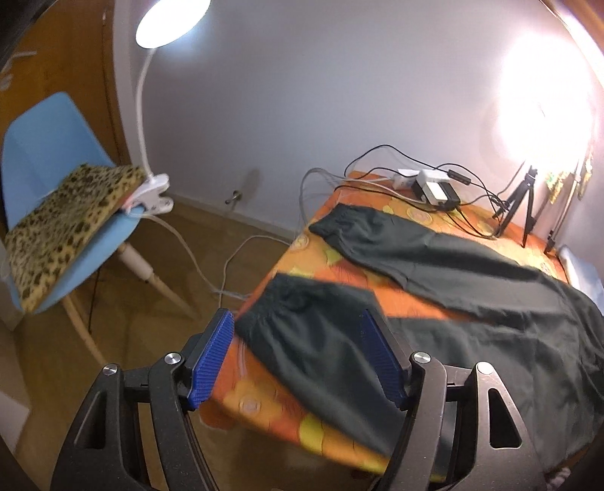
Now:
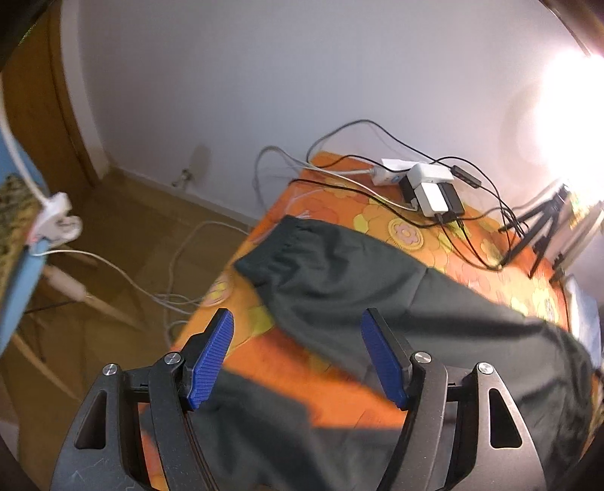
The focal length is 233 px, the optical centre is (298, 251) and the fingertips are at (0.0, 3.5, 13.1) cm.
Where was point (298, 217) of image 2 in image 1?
[347, 204]
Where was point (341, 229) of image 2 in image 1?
[376, 210]
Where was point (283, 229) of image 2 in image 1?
[338, 209]
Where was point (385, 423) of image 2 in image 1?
[424, 315]
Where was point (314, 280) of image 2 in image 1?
[363, 233]
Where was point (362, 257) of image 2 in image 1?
[391, 224]
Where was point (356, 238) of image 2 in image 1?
[386, 215]
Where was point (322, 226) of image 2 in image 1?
[363, 207]
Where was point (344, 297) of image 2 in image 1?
[384, 242]
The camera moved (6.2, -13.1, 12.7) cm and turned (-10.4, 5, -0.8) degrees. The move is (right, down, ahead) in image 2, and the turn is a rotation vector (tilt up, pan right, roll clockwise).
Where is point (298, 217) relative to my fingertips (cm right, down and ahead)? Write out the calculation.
In image 1: (347, 204)
Lens distortion: small
Corrected for the turn = (347, 204) rotated by (10.4, -5, 0.8) degrees = (329, 159)
Disparity in y = 159 - 217 = -58 px
Pixels from centre = 159 - 251 = -92 px
Depth = (focal length * move down - pixels from centre * move ahead) / disparity = (233 * (-13.1) - (-92) * 12.7) / (-58) = (-3052.3 - (-1168.4)) / (-58) = -1883.9 / (-58) = 32.5 cm
Right of the camera = (x - centre x) * depth / focal length = (298 - 298) * 32.5 / 233 = 0.0 cm
Down from the camera = (y - centre y) * depth / focal length = (217 - 251) * 32.5 / 233 = -4.7 cm
Offset = (right, down, depth) - fingertips = (0.0, -4.7, 32.5) - (0.0, 3.5, 13.1) = (0.0, -8.2, 19.4) cm
Is that point where the fingertips would close? no
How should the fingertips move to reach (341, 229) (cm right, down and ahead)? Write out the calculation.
In image 1: (376, 210)
Lens distortion: small
Corrected for the turn = (376, 210) rotated by (10.4, -5, 0.8) degrees = (358, 167)
Disparity in y = 167 - 229 = -62 px
Pixels from centre = 167 - 251 = -84 px
Depth = (focal length * move down - pixels from centre * move ahead) / disparity = (233 * (-13.1) - (-84) * 12.7) / (-62) = (-3052.3 - (-1066.8)) / (-62) = -1985.5 / (-62) = 32.0 cm
Right of the camera = (x - centre x) * depth / focal length = (341 - 298) * 32.0 / 233 = 5.9 cm
Down from the camera = (y - centre y) * depth / focal length = (229 - 251) * 32.0 / 233 = -3.0 cm
Offset = (right, down, depth) - fingertips = (5.9, -3.0, 32.0) - (0.0, 3.5, 13.1) = (5.9, -6.5, 18.9) cm
Is that point where the fingertips would close? no
